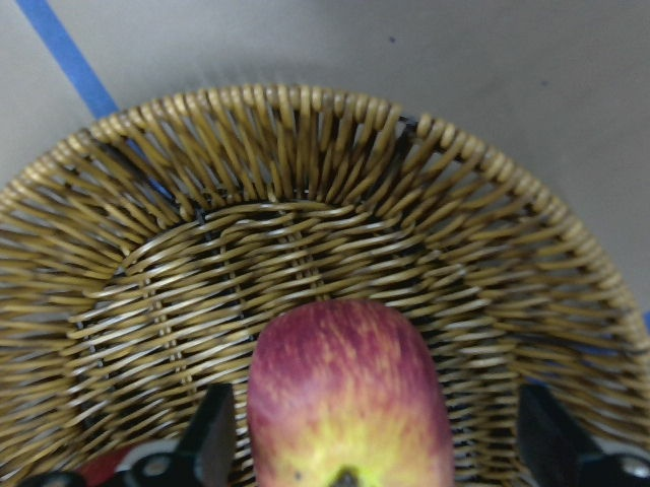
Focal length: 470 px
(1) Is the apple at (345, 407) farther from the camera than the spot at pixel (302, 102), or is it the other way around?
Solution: the spot at pixel (302, 102)
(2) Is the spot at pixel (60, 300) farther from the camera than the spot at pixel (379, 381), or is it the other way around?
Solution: the spot at pixel (60, 300)
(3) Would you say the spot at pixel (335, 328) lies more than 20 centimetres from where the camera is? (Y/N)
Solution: N
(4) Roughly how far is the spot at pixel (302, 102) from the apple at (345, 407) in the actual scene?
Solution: approx. 8.7 centimetres
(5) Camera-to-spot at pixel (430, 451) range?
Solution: approx. 12.4 centimetres
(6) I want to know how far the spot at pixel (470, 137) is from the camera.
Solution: approx. 13.7 centimetres
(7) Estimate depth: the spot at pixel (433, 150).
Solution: approx. 14.4 centimetres
